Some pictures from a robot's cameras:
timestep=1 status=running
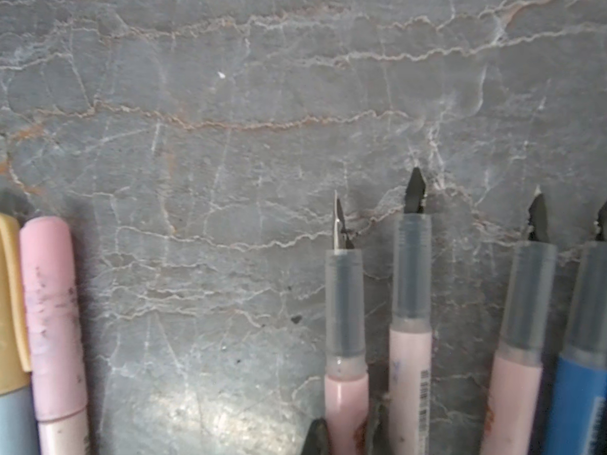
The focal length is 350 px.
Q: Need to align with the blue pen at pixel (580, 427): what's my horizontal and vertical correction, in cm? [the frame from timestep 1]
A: 6.1 cm right, 0.8 cm up
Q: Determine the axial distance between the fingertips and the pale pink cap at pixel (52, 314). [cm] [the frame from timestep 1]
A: around 2.4 cm
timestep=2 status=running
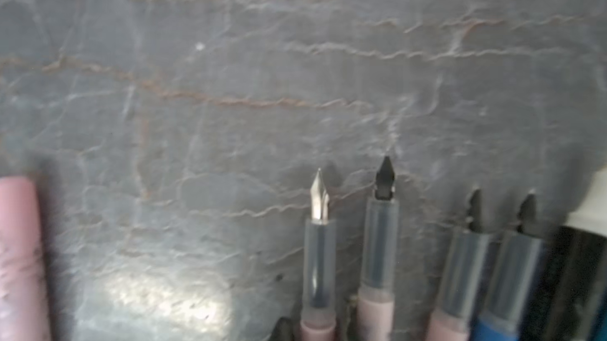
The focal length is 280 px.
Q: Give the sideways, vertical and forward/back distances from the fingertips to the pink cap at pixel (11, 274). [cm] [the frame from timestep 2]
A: 8.9 cm left, 2.4 cm up, 0.2 cm forward
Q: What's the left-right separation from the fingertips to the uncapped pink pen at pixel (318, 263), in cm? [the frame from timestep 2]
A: 0.3 cm right
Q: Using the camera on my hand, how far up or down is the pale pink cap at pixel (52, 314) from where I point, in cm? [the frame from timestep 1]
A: 2.2 cm up
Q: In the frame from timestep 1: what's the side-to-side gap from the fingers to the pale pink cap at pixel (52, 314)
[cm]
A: 8.8 cm left
